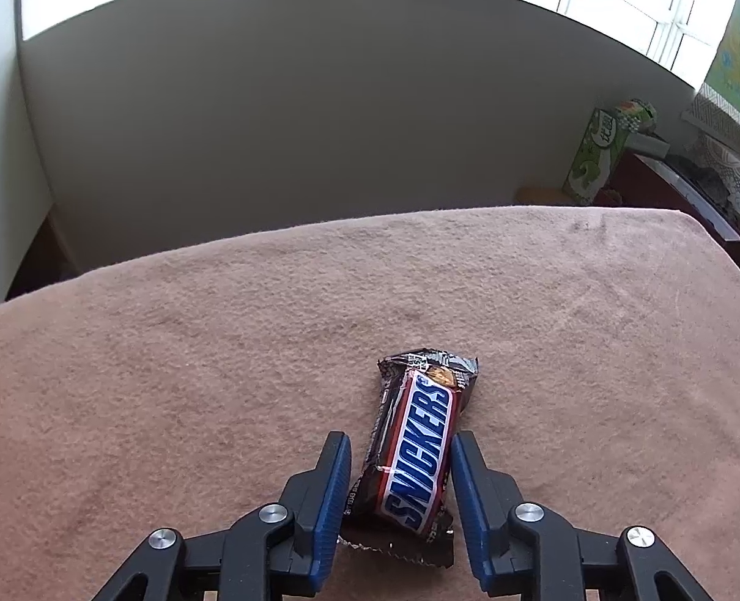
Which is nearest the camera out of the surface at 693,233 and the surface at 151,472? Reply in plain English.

Going with the surface at 151,472.

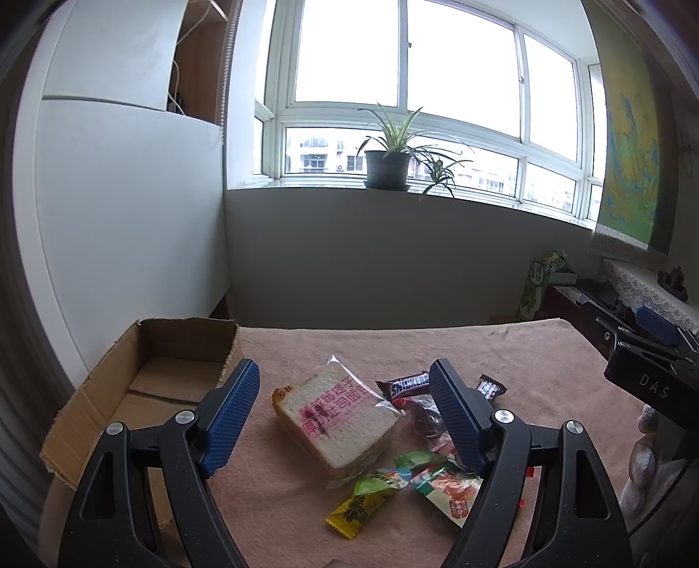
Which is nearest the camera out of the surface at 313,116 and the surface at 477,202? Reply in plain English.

Going with the surface at 477,202.

